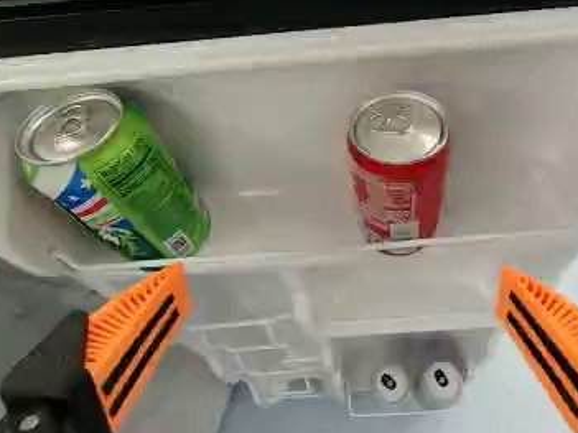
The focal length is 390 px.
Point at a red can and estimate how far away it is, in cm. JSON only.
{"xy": [399, 172], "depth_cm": 19.9}
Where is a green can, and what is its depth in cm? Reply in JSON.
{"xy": [112, 181], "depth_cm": 20.1}
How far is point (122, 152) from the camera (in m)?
0.20
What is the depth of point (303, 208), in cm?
29.5
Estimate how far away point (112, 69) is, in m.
0.20
